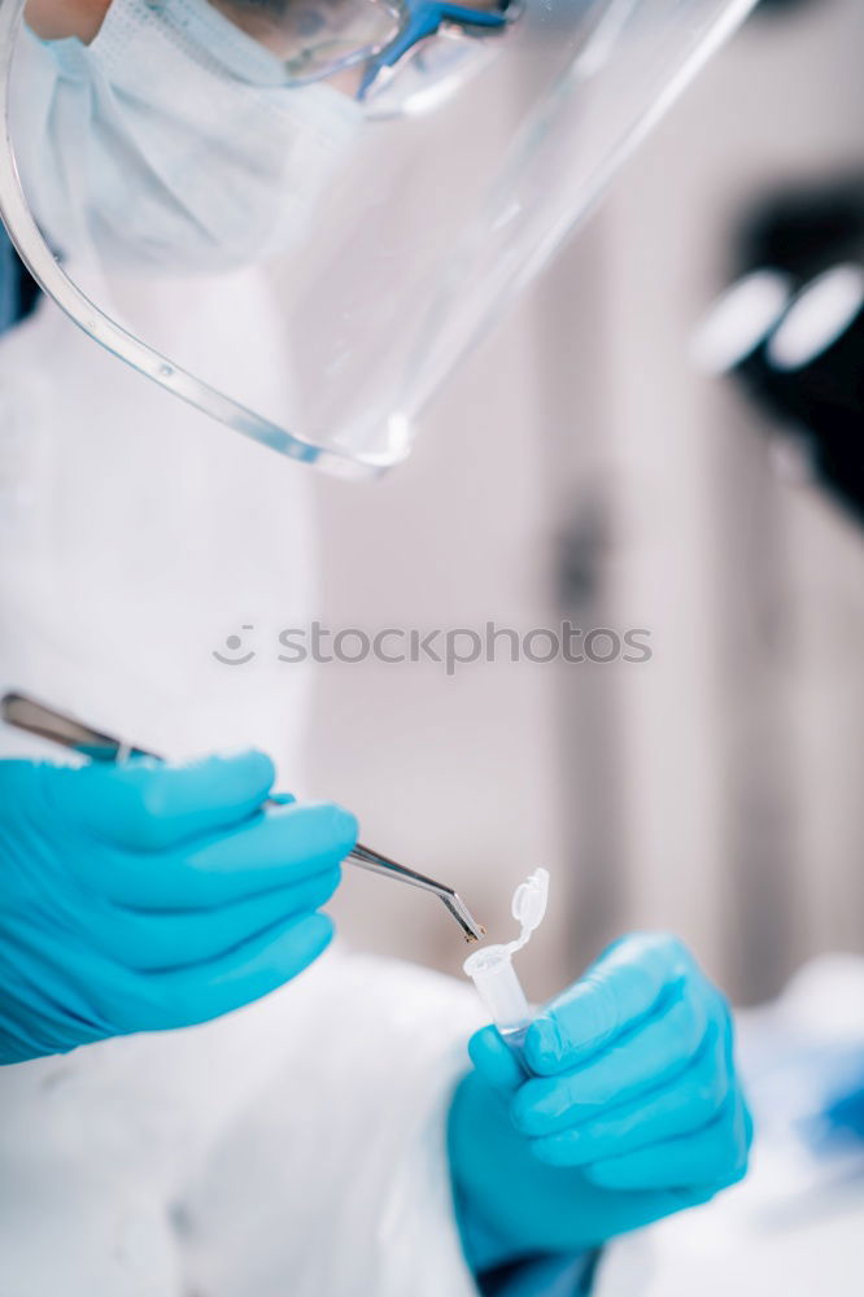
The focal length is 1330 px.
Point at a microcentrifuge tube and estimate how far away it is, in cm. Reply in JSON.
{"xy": [502, 969], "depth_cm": 32.3}
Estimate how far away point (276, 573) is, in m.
0.454
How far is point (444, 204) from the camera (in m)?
0.355
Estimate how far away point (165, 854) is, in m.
0.317
